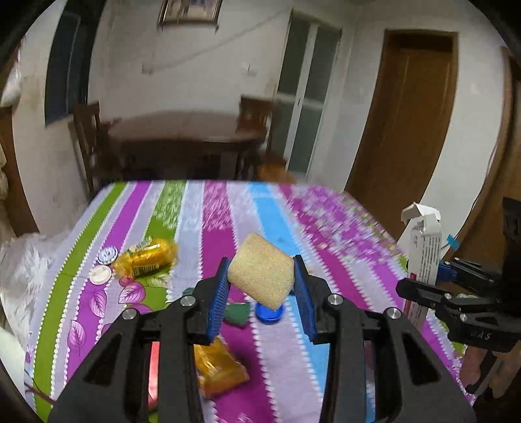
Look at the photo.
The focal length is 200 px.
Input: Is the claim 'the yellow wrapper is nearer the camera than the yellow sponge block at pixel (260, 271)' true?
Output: No
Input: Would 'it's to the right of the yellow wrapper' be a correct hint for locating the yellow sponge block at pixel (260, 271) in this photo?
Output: Yes
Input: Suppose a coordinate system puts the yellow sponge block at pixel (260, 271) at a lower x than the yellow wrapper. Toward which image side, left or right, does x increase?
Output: Left
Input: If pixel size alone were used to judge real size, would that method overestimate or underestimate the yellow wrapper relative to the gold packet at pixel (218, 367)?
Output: Underestimate
